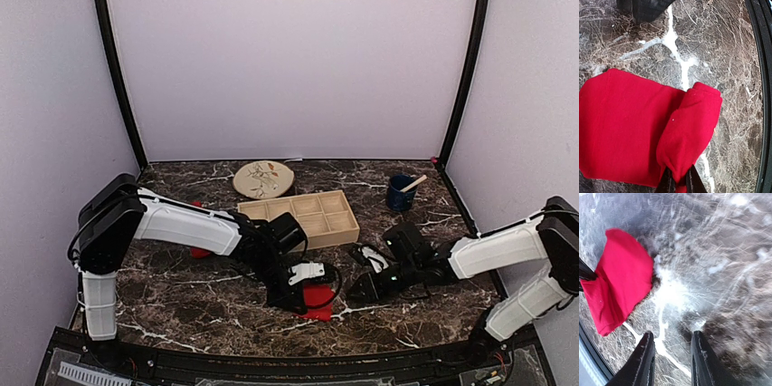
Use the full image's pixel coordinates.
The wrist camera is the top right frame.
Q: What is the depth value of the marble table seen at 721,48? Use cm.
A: about 12.7 cm
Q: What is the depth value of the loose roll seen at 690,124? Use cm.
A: about 8.1 cm
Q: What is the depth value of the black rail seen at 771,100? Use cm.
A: about 14.6 cm
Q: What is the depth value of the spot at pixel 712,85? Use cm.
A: about 11.9 cm
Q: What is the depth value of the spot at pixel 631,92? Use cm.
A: about 9.2 cm
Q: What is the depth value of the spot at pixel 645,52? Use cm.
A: about 10.4 cm
